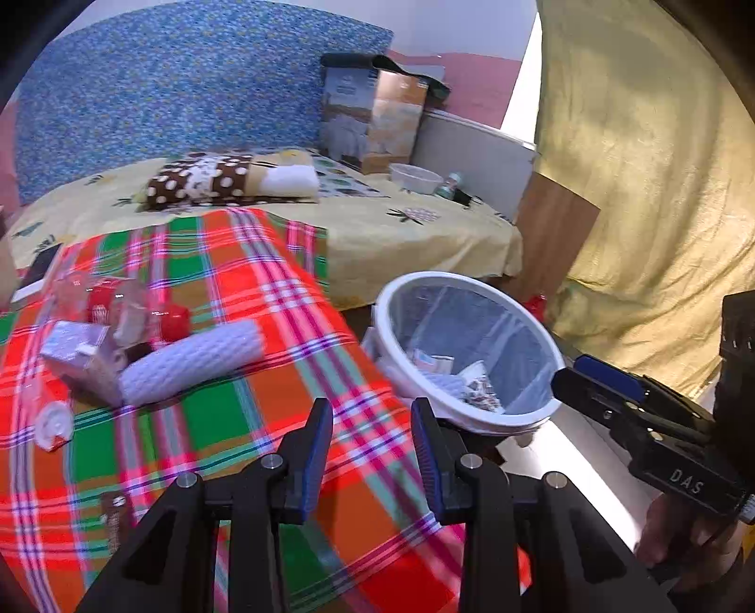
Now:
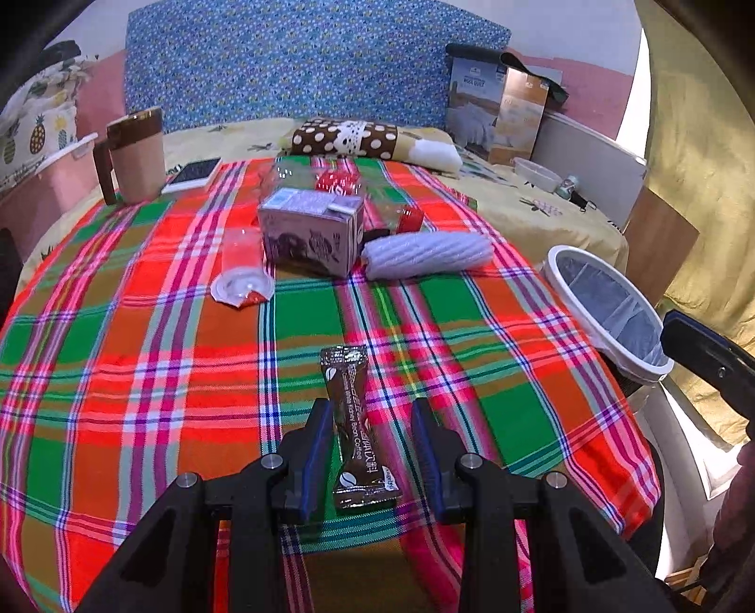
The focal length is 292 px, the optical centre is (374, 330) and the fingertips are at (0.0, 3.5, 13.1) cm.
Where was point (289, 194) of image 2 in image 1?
[58, 332]
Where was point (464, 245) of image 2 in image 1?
[220, 347]
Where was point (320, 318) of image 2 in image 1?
[101, 458]
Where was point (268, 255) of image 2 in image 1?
[68, 387]
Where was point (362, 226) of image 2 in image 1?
[120, 351]
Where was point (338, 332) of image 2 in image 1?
[112, 472]
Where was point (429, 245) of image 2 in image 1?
[179, 360]
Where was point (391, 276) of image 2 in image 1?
[154, 399]
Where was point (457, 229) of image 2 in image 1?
[250, 302]
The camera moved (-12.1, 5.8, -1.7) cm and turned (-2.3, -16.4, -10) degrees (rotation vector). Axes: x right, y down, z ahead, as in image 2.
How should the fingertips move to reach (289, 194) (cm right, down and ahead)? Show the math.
Same point in image 1: (58, 332)
Lens distortion: noticeable, but triangulation still works here
Without the rotation = (58, 332) rotated by (2.3, 16.4, 10) degrees = (203, 284)
Disparity in y = 284 - 194 = 90 px
Pixels from centre = 284 - 330 = -46 px
Depth = (focal length * move down - pixels from centre * move ahead) / disparity = (292 * 5.8 - (-46) * (-1.7)) / 90 = (1693.6 - 78.2) / 90 = 1615.4 / 90 = 17.9 cm
Right of the camera: about -5.9 cm
Down from the camera: about -9.4 cm
From the fingertips = (right, down, depth) - fingertips = (-5.9, -9.4, 17.9) - (0.0, 3.5, 13.1) = (-5.9, -12.9, 4.8) cm
Between the fingers? no
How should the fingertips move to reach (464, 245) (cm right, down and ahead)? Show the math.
Same point in image 1: (220, 347)
Lens distortion: too large to triangulate
Estimated depth: about 21.3 cm
Right of the camera: about 6.9 cm
Down from the camera: about -6.7 cm
From the fingertips = (right, down, depth) - fingertips = (6.9, -6.7, 21.3) - (0.0, 3.5, 13.1) = (6.9, -10.2, 8.2) cm
Between the fingers? no
